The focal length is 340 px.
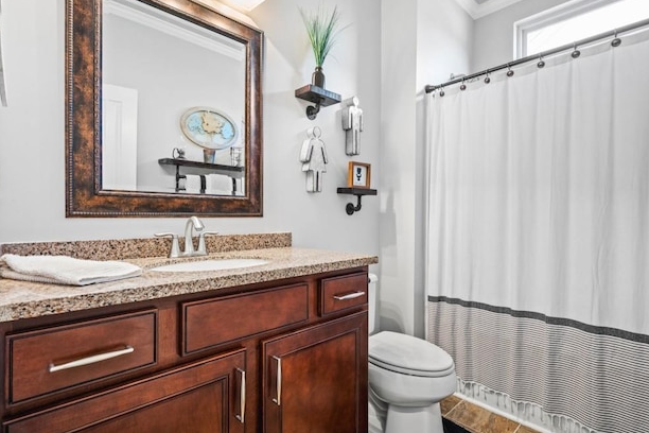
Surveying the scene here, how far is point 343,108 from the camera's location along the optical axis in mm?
2022

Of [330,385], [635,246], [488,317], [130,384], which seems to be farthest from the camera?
[488,317]

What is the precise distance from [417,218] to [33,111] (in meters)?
1.87

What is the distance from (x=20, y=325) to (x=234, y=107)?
45.6 inches

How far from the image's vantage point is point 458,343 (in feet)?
6.64

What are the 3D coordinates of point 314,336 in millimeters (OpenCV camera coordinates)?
(-33, 400, 1141)

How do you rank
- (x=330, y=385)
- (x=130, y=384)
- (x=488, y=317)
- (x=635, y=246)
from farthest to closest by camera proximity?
(x=488, y=317), (x=635, y=246), (x=330, y=385), (x=130, y=384)

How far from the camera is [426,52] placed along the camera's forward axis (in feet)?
7.02

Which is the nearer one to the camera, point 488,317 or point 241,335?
point 241,335

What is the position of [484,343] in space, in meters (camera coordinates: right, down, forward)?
(0.90, 0.71, 1.92)

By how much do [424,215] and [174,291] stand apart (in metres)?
1.71

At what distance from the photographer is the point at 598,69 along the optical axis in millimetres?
1543

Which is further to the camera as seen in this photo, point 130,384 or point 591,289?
point 591,289

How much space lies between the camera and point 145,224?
1302mm

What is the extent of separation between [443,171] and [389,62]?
2.62ft

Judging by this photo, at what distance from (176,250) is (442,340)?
1629 mm

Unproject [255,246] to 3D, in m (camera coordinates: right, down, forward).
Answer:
(-0.32, 0.14, 1.57)

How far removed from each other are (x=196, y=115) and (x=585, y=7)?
255cm

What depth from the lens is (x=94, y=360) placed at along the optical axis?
700 mm

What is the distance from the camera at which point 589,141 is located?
157 centimetres

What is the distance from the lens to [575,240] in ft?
5.29

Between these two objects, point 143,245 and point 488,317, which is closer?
point 143,245

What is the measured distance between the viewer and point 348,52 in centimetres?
206
